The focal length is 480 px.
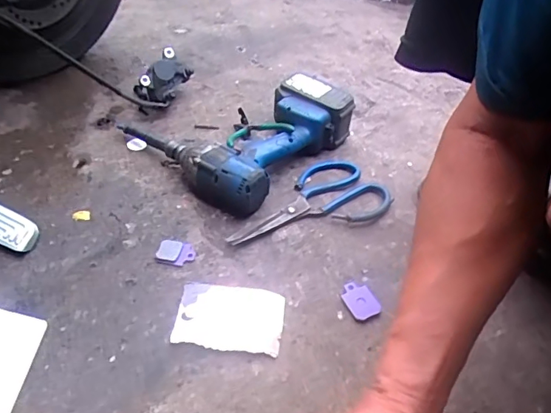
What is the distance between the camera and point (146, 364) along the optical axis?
0.46 m

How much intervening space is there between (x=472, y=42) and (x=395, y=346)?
0.878 ft

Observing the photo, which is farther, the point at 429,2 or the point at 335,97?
the point at 335,97

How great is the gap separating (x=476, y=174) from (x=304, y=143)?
351mm

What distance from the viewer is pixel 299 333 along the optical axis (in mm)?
490

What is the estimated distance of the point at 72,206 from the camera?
1.967ft

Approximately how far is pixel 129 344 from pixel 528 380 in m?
0.39

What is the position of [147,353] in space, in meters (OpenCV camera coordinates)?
(-0.125, 0.143, 0.469)

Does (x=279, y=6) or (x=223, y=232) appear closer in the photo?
(x=223, y=232)

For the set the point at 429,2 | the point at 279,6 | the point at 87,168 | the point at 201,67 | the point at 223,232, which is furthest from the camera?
the point at 279,6

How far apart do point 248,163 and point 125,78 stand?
0.35 m

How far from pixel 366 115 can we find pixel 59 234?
1.592 feet

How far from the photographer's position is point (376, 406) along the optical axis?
0.30 metres

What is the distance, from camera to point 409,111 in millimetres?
799

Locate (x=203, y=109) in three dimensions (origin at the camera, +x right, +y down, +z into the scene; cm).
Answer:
(-11.2, -15.1, 75.0)

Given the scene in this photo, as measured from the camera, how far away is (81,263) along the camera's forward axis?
1.773 ft

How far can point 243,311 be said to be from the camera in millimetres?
500

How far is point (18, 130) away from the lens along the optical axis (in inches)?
27.62

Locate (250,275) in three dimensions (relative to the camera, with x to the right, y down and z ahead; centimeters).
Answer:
(-2.8, 7.6, 53.6)

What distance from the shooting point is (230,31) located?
0.92 m

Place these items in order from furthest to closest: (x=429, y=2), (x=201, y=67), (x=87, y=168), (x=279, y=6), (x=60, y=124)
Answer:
1. (x=279, y=6)
2. (x=201, y=67)
3. (x=60, y=124)
4. (x=87, y=168)
5. (x=429, y=2)

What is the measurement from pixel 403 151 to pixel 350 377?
37.1 centimetres

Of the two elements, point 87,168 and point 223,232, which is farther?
point 87,168
